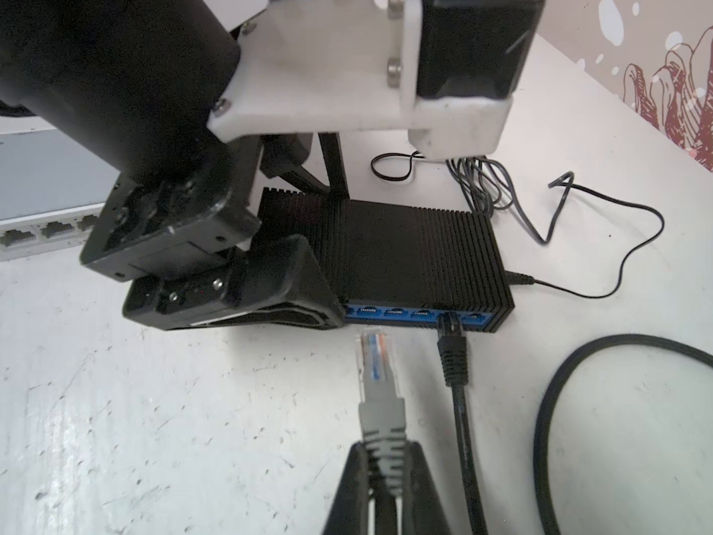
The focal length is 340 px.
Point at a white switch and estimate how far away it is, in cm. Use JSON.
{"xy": [22, 197], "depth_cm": 16.6}
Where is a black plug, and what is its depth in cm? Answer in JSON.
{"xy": [451, 339], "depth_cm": 17.2}
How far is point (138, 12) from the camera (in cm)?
8.7
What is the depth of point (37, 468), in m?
0.129
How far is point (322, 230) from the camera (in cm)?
18.6
